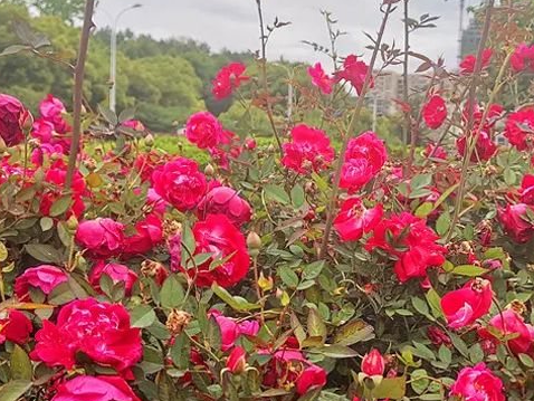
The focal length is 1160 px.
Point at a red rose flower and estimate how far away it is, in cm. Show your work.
Position in the image: (89, 336)
Endpoints: (36, 337), (141, 335)
Size in the image = √((141 − 36)² + (337 − 335)²) = 105 px
Real size ≈ 8.0 cm
Depth = focal length × real size / size in the image = 1160 × 8.0 / 105 = 88.4 cm
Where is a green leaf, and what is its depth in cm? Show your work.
Position in the image: (232, 299)
Endpoints: (211, 287), (256, 308)
Size in the image = √((256 − 211)² + (308 − 287)²) = 50 px
Real size ≈ 4.0 cm
Depth = focal length × real size / size in the image = 1160 × 4.0 / 50 = 92.8 cm
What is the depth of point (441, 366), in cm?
100.0
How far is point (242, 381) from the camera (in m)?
0.888
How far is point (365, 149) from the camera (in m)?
1.256
